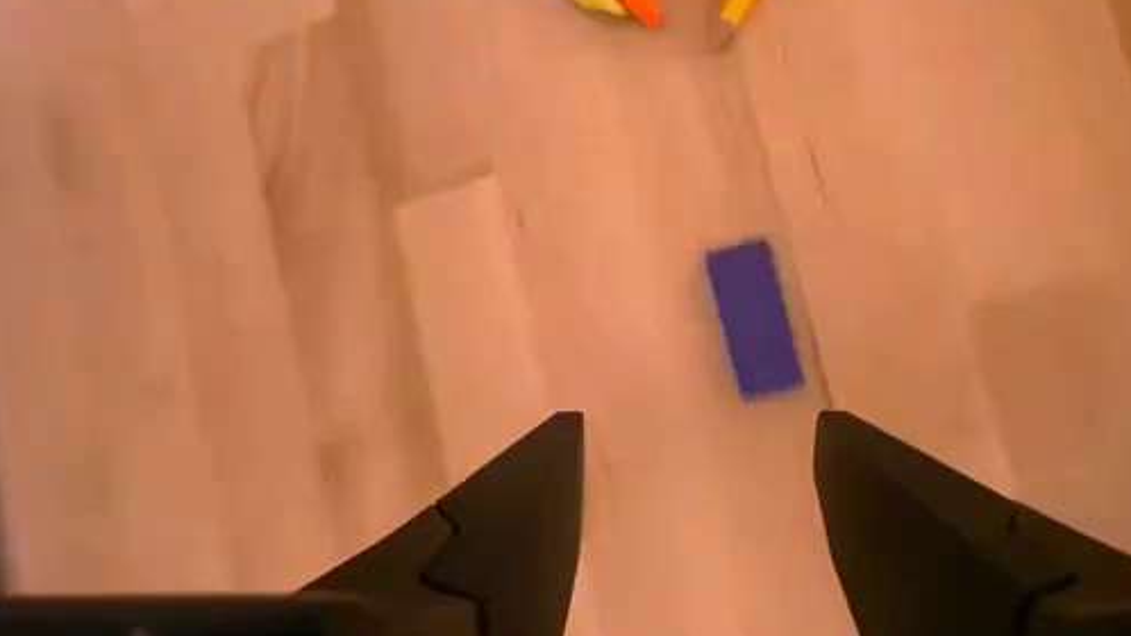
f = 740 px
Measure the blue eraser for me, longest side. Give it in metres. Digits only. 0.048
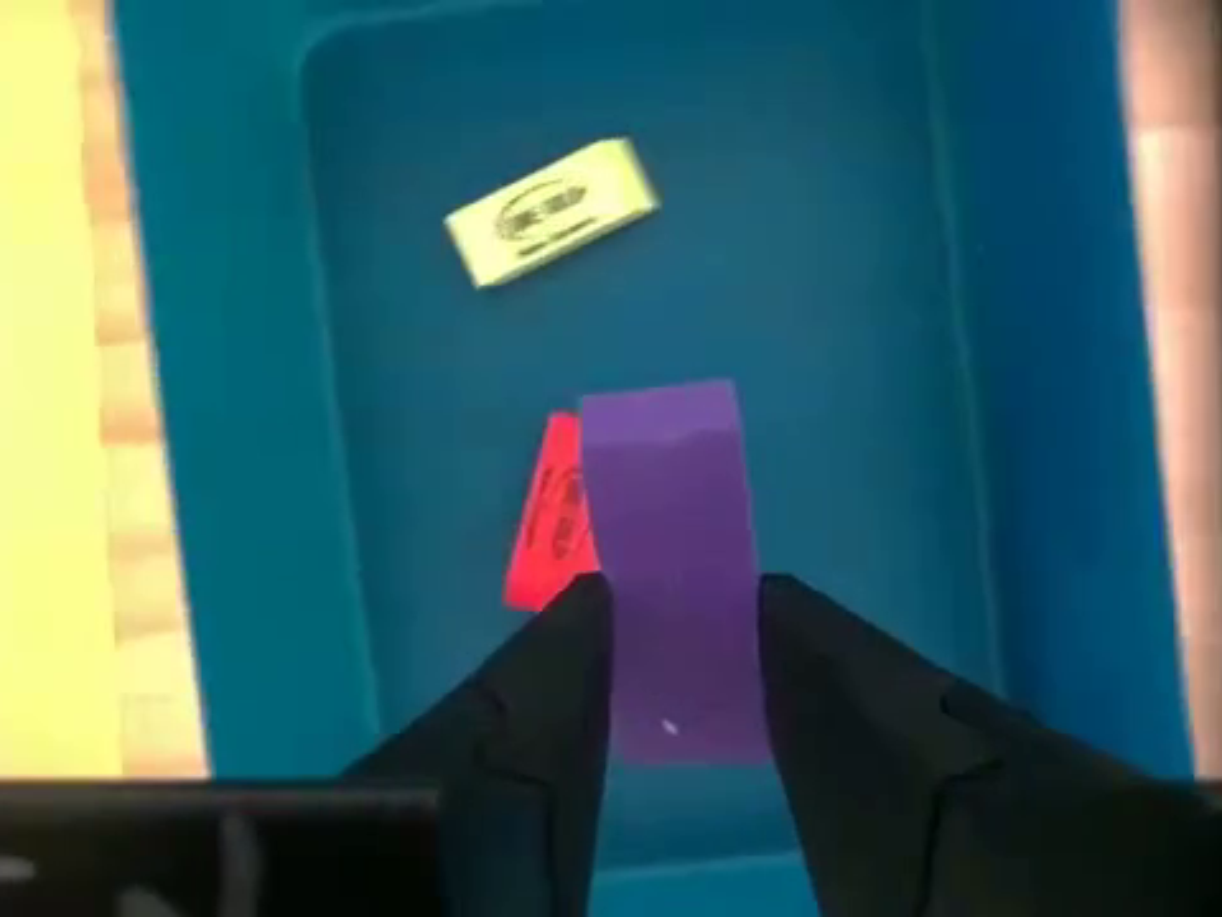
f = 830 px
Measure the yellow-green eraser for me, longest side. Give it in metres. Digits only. 0.051
